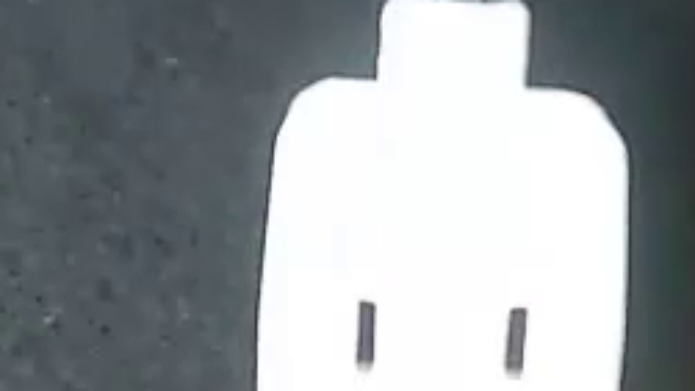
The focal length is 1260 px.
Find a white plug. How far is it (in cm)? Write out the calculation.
Position in the image: (447, 223)
Endpoints: (261, 321), (621, 343)
Size in the image = sqrt((621 - 261)^2 + (343 - 321)^2) = 361 px
Real size: about 3.1 cm
Distance = focal length * real size / size in the image = 1260 * 3.1 / 361 = 10.8 cm
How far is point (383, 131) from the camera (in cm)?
10.6
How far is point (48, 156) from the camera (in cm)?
15.4
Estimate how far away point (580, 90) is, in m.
0.14
